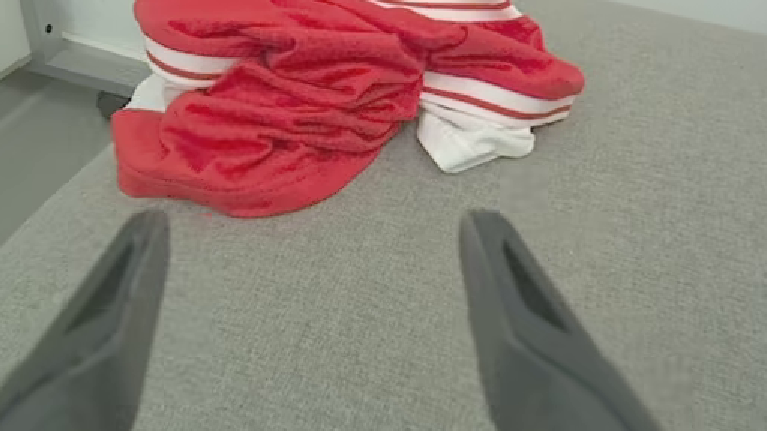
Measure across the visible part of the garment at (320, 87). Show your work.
True size ≈ 18.8 cm
Edge pixels: (147, 54), (531, 129)
Apparent size = √((531 - 147)² + (129 - 54)²) = 391 px
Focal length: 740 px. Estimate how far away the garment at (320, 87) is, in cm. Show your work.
Distance from the camera = focal length · true size / apparent size = 740 · 18.8 / 391 = 35.6 cm
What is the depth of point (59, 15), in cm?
97.7
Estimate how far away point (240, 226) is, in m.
0.333
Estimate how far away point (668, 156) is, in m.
0.359
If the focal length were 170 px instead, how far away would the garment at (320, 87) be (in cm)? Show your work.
Distance from the camera = focal length · true size / apparent size = 170 · 18.8 / 391 = 8.2 cm
